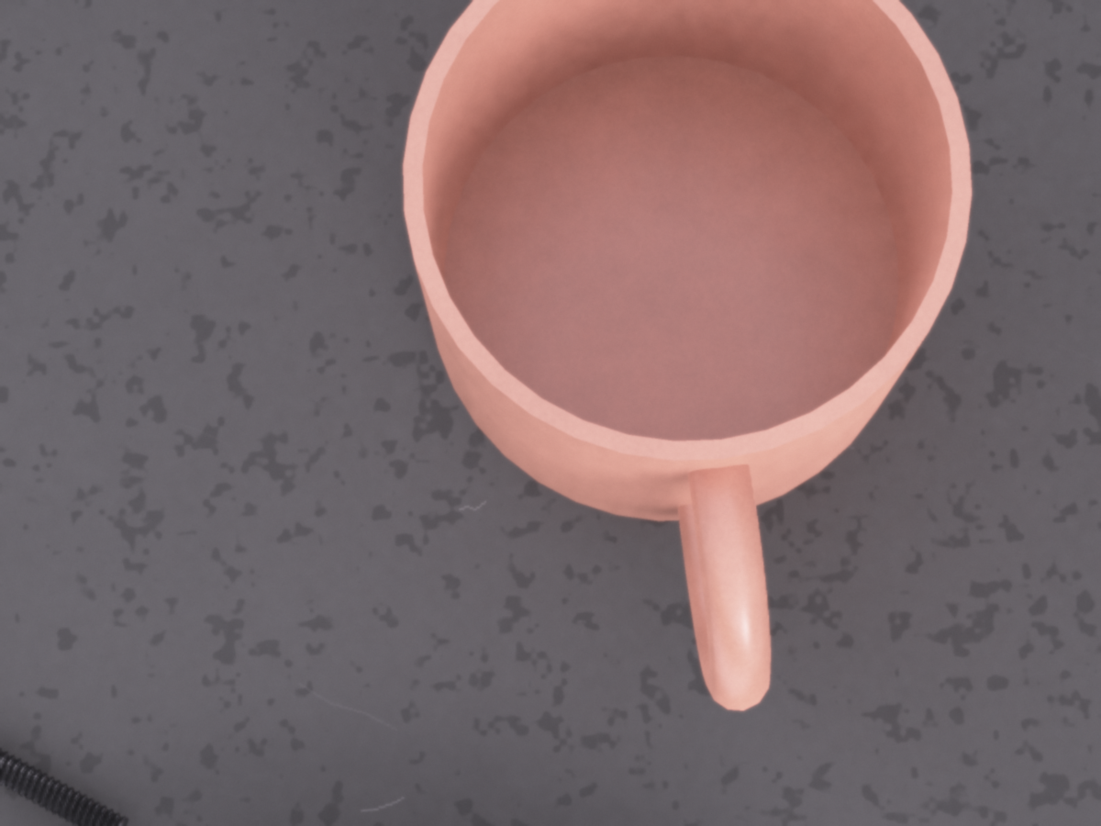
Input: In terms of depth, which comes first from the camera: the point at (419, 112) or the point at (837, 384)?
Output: point at (419, 112)
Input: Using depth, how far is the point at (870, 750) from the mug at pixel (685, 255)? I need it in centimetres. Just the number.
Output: 9.5
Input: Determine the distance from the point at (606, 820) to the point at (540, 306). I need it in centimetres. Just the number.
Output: 9.2
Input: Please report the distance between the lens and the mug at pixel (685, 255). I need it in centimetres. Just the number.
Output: 50.7
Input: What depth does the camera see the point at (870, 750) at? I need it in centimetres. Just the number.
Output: 49.6
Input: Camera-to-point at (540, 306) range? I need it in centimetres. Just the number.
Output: 50.6
